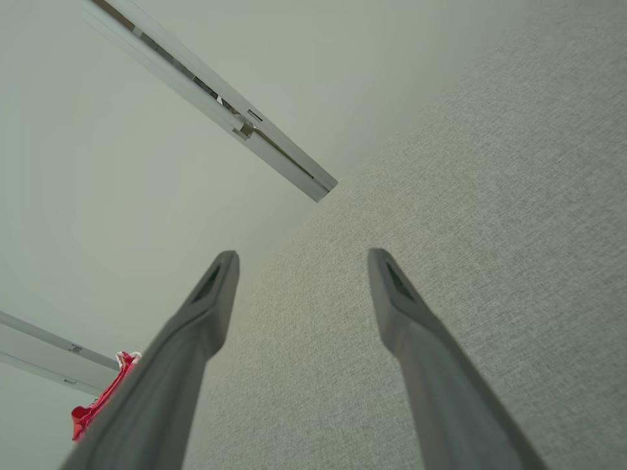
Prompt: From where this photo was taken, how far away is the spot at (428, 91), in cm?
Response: Approximately 66.1 cm.

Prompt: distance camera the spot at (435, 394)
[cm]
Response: It's 6.6 cm away.

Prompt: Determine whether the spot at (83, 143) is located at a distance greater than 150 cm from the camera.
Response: No.

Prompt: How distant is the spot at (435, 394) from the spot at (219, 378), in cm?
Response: They're about 36.0 cm apart.

